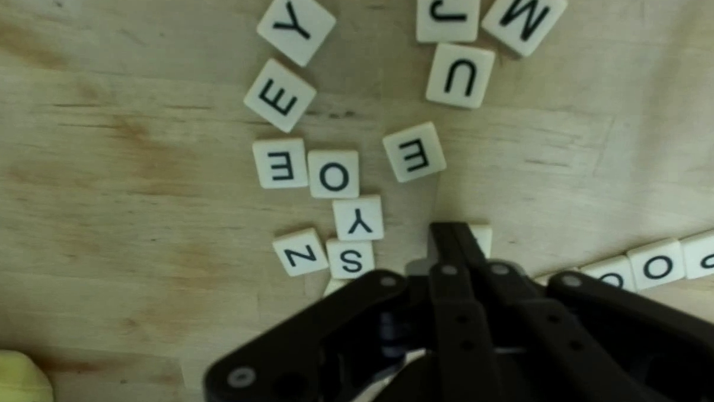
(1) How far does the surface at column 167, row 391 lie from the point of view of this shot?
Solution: Looks like 23.3 centimeters.
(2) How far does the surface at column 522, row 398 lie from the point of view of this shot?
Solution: Looks like 8.1 centimeters.
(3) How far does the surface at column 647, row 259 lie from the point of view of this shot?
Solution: Looks like 16.7 centimeters.
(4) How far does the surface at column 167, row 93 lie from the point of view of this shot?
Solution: Looks like 15.5 centimeters.
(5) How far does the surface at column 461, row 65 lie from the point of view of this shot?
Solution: Looks like 13.9 centimeters.
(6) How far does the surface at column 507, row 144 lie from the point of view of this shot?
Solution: Looks like 15.4 centimeters.
